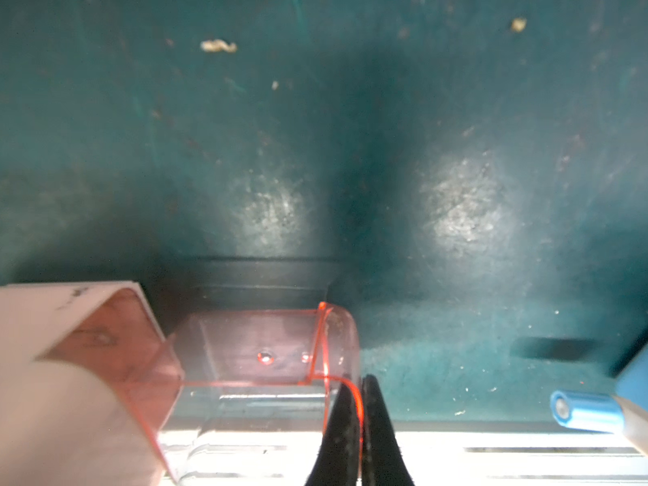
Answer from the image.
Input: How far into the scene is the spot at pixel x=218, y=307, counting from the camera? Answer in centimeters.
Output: 10.4 cm
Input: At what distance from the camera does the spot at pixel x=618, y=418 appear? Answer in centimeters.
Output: 8.6 cm
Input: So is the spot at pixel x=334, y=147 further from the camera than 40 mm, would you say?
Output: yes
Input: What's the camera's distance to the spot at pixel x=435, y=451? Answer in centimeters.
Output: 13.5 cm
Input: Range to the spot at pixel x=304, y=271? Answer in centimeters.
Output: 9.2 cm
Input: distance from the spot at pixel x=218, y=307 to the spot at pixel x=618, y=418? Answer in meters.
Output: 0.147 m
